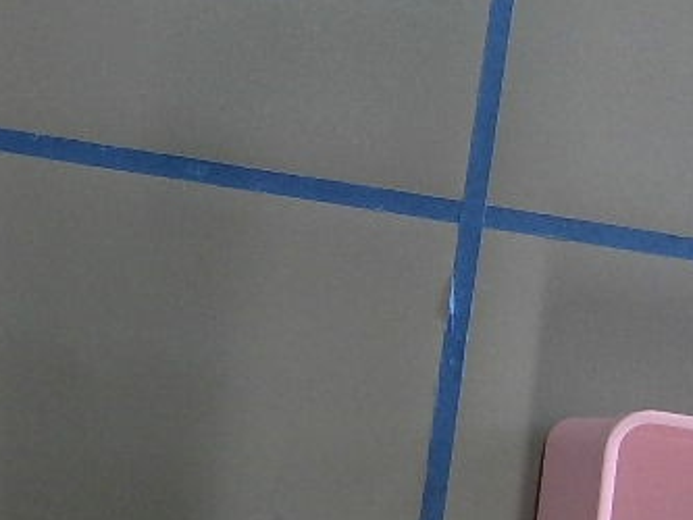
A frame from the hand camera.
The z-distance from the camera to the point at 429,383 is four hundred seven millimetres.
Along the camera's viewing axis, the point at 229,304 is four hundred five millimetres out.
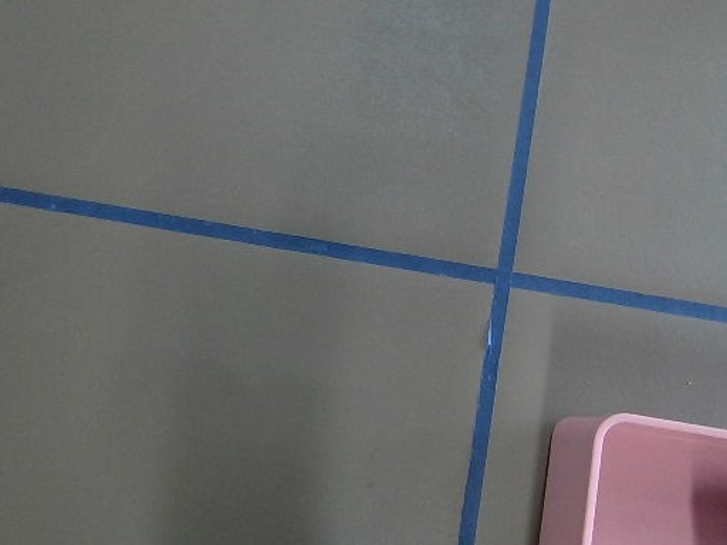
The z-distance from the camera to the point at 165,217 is four hundred twenty millimetres.
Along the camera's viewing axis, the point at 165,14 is four hundred thirty-eight millimetres out.
